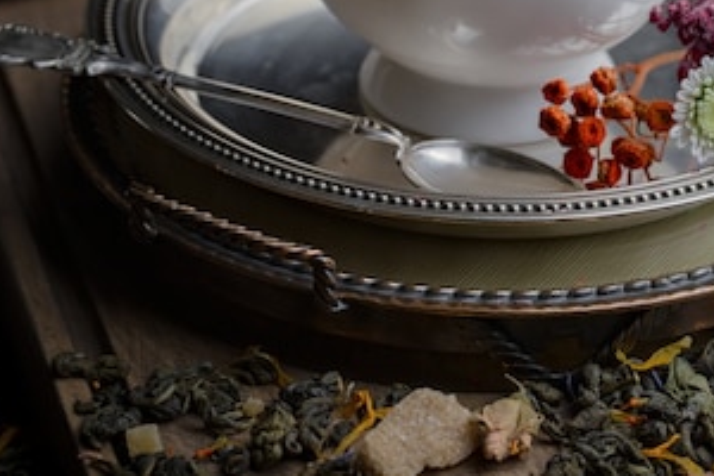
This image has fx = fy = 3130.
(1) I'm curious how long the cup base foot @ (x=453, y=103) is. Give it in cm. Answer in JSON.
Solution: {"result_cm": 5.0}
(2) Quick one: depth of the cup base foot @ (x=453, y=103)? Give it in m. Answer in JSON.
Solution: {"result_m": 0.619}
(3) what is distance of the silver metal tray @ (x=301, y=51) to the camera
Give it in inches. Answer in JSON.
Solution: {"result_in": 25.5}
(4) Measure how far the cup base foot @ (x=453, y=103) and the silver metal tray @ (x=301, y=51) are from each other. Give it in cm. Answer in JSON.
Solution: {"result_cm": 4.5}
